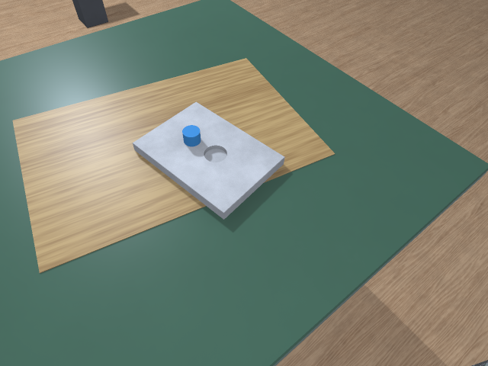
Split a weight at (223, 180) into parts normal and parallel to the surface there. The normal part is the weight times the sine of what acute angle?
90 deg

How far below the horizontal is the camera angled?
52 deg

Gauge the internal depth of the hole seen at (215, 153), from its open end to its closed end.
7 mm

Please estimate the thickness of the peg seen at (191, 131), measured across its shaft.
25 mm

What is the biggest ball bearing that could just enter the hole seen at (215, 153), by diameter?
33 mm

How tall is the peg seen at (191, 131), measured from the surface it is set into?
19 mm

